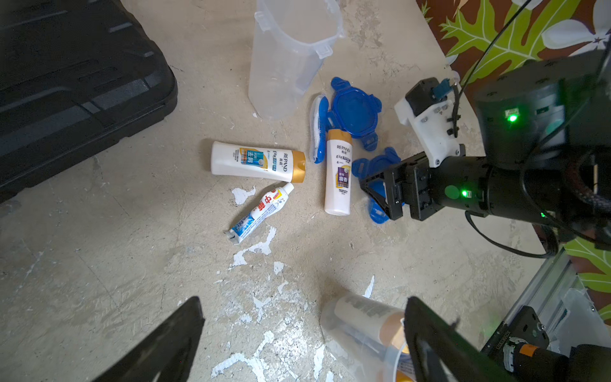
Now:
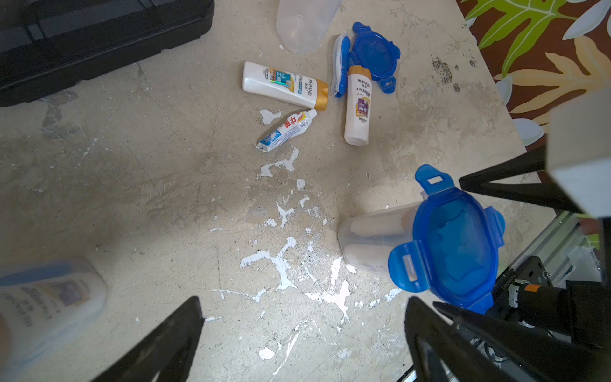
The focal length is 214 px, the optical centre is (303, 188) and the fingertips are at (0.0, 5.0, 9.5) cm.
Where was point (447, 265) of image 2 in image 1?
out of view
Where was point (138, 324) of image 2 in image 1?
out of view
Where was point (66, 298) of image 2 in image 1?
out of view
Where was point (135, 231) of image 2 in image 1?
[87, 356]
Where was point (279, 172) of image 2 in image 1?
[255, 258]
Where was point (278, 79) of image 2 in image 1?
[250, 159]
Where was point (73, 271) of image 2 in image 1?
out of view
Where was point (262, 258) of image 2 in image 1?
[236, 362]
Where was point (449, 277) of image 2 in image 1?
out of view
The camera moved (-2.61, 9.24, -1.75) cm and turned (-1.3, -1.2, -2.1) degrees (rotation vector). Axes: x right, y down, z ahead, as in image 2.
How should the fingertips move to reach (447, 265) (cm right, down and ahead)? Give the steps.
Same point in image 1: out of view, so can't triangulate
Depth by eye ≈ 16.0 cm
Right of the camera ≈ 10.8 cm
Down from the camera ≈ 5.4 cm
Offset = (right, down, depth) - fingertips = (10.8, 5.4, 16.0) - (0.0, 5.0, 9.5) = (10.8, 0.4, 6.5) cm
If I closed now, would that point be between the fingertips? no
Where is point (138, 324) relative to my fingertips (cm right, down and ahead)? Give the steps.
Same point in image 1: out of view, so can't triangulate
Depth by eye ≈ 21.1 cm
Right of the camera ≈ -16.3 cm
Down from the camera ≈ 12.6 cm
Offset = (right, down, depth) - fingertips = (-16.3, 12.6, 21.1) - (0.0, 5.0, 9.5) = (-16.3, 7.6, 11.6) cm
If I closed now, would that point be between the fingertips? no
